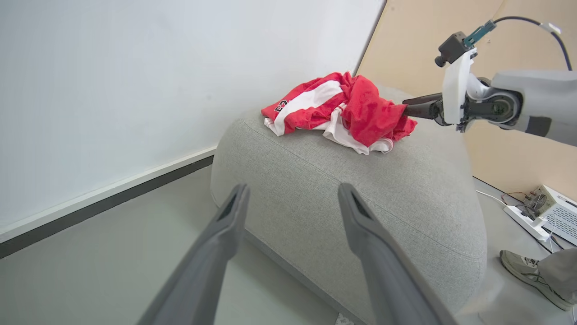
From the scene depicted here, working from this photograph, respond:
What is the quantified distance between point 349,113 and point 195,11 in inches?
16.44

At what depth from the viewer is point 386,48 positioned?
4.359 feet

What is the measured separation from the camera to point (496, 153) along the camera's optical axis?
1256 millimetres

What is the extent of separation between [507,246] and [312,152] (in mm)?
1081

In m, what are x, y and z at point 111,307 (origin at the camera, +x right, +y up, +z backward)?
(-0.337, -0.255, -0.396)

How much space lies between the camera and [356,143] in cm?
40.4

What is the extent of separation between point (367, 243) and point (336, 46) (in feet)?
4.233

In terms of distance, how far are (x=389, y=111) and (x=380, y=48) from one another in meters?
1.237

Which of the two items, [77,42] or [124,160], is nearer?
[77,42]

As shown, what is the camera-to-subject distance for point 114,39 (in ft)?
1.259

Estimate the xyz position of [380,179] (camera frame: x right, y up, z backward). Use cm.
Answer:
(15.7, -1.1, -37.8)

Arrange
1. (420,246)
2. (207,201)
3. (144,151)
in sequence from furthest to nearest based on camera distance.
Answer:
(207,201) > (144,151) > (420,246)

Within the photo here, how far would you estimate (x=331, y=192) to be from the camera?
1.228ft

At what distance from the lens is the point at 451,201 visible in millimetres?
374

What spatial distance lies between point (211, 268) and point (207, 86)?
25.38 inches

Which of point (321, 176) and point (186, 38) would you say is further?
point (186, 38)

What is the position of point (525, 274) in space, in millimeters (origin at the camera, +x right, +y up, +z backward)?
(851, -366, -735)

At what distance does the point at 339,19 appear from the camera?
1.013 metres

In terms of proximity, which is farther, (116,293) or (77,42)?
(116,293)

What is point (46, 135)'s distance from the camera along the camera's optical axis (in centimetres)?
37.2

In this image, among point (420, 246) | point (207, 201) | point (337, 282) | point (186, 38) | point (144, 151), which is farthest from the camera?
point (207, 201)

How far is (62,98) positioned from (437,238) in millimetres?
670

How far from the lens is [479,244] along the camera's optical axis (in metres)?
0.346
